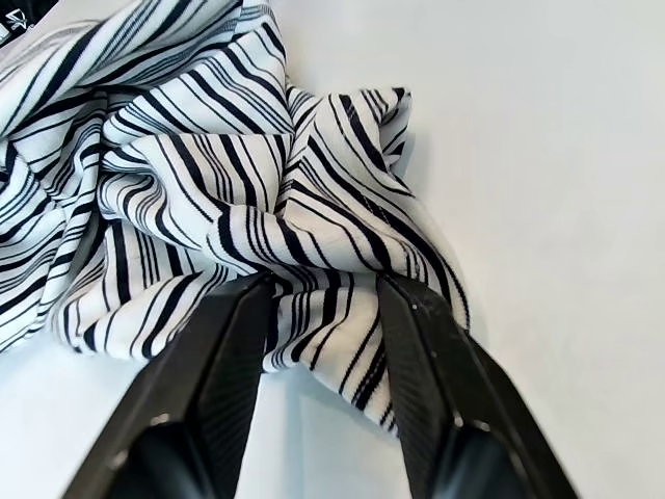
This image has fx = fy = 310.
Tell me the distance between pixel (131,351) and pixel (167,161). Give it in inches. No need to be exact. 3 inches
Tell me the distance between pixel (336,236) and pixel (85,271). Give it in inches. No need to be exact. 5 inches
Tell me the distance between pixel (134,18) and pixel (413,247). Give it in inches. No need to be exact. 6 inches
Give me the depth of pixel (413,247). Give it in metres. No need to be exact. 0.10 metres
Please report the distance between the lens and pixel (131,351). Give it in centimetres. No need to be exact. 11 centimetres
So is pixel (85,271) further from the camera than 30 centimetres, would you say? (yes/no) no
